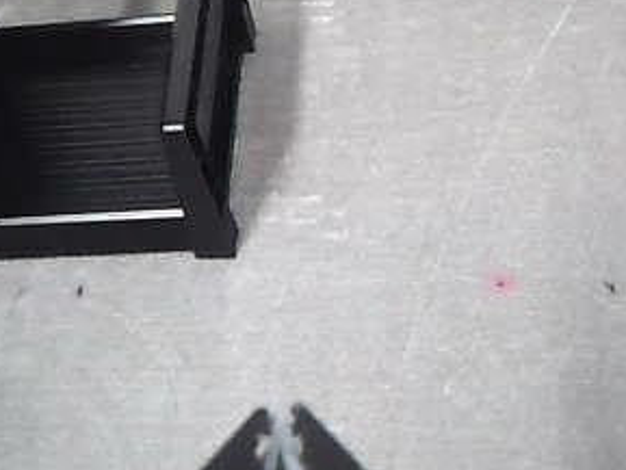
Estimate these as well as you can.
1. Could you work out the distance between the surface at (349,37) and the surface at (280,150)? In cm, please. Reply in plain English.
The direct distance between the surface at (349,37) and the surface at (280,150) works out to 6.5 cm.
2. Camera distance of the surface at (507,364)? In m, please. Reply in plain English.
The range from the camera to the surface at (507,364) is 0.336 m.
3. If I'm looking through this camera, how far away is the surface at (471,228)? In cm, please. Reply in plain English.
Seen from the camera, the surface at (471,228) lies at a depth of 36.6 cm.
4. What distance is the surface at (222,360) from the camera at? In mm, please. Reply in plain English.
The surface at (222,360) appears at a camera distance of 352 mm.
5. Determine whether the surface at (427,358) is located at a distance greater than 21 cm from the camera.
yes
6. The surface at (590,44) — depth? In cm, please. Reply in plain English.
The estimated depth of the surface at (590,44) from the camera is 40.3 cm.
